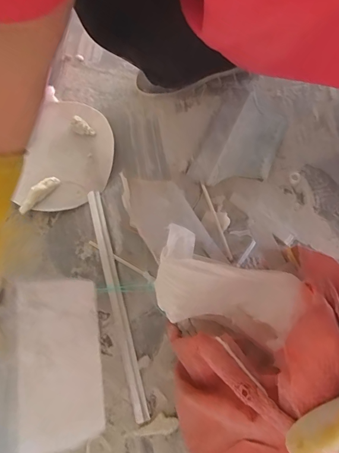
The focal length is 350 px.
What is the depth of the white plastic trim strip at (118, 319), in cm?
52.8
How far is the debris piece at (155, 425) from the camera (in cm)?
47.1
